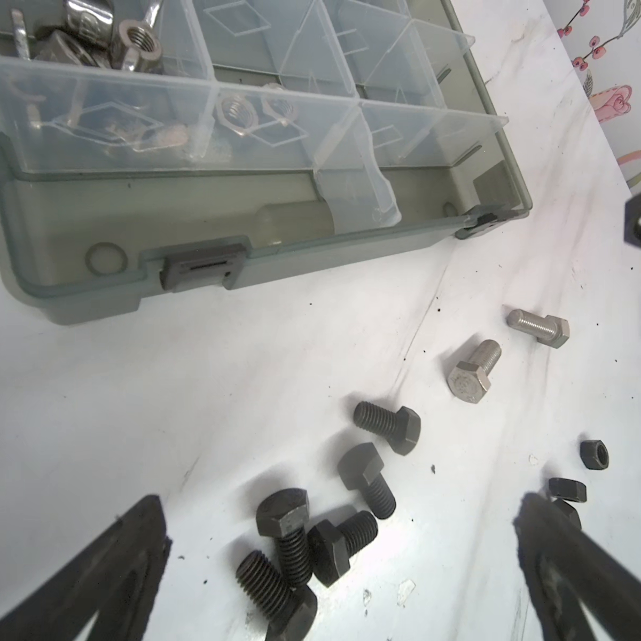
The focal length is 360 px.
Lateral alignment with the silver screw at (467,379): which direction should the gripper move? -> right
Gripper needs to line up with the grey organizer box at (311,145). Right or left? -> left
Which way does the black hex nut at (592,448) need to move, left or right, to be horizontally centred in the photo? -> left
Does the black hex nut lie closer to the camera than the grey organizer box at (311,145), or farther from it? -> farther
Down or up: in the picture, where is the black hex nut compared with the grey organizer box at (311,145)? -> down
